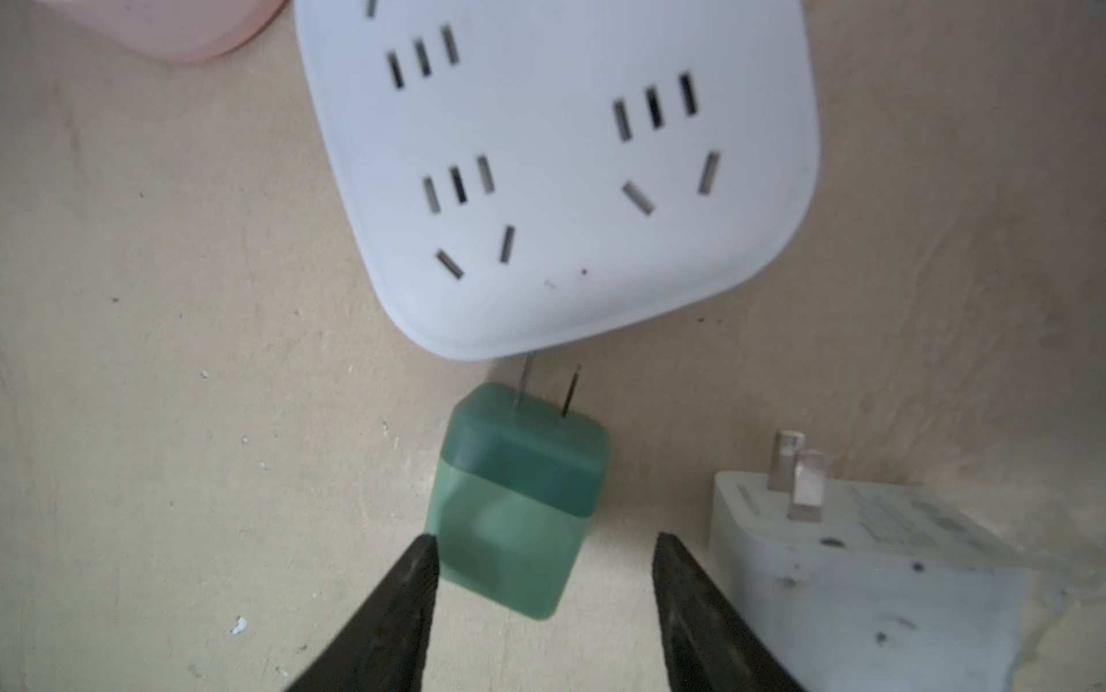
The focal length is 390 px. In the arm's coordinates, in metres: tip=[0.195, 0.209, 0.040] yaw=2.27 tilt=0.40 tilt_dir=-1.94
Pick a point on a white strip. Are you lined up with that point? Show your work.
White strip: at (556, 168)
Spot straight below the gripper: (543, 560)
Offset right in the image ≈ 0.003 m
Offset up in the image ≈ 0.085 m
Image right, in the arm's axes = (cos(yaw), sin(yaw)) = (cos(2.27), sin(2.27)) = (-0.644, 0.765)
Image up, in the arm's axes = (-sin(yaw), cos(yaw)) = (-0.765, -0.644)
Move = offset right × image right + offset up × image up = 0.003 × (-0.644, 0.765) + 0.085 × (-0.765, -0.644) = (-0.067, -0.052) m
Goal = tip + move = (0.195, 0.209) + (-0.067, -0.052) = (0.128, 0.157) m
Length of the move = √((-0.067)² + (-0.052)²) = 0.085 m
Lined up (within 0.02 m)? 0.085 ≥ 0.02, so no
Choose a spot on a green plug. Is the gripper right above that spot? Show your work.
Green plug: at (514, 497)
Spot straight below the gripper: (543, 560)
Offset right in the image ≈ -0.007 m
Offset up in the image ≈ 0.015 m
Image right, in the arm's axes = (cos(yaw), sin(yaw)) = (cos(2.27), sin(2.27)) = (-0.644, 0.765)
Image up, in the arm's axes = (-sin(yaw), cos(yaw)) = (-0.765, -0.644)
Move = offset right × image right + offset up × image up = -0.007 × (-0.644, 0.765) + 0.015 × (-0.765, -0.644) = (-0.007, -0.015) m
Goal = tip + move = (0.195, 0.209) + (-0.007, -0.015) = (0.188, 0.194) m
Length of the move = √((-0.007)² + (-0.015)²) = 0.017 m
Lined up (within 0.02 m)? 0.017 < 0.02, so yes
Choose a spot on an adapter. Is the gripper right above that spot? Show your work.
Adapter: at (839, 557)
Spot straight below the gripper: (543, 560)
Offset right in the image ≈ 0.062 m
Offset up in the image ≈ 0.010 m
Image right, in the arm's axes = (cos(yaw), sin(yaw)) = (cos(2.27), sin(2.27)) = (-0.644, 0.765)
Image up, in the arm's axes = (-sin(yaw), cos(yaw)) = (-0.765, -0.644)
Move = offset right × image right + offset up × image up = 0.062 × (-0.644, 0.765) + 0.010 × (-0.765, -0.644) = (-0.048, 0.041) m
Goal = tip + move = (0.195, 0.209) + (-0.048, 0.041) = (0.147, 0.250) m
Length of the move = √((-0.048)² + 0.041²) = 0.063 m
Lined up (within 0.02 m)? 0.063 ≥ 0.02, so no
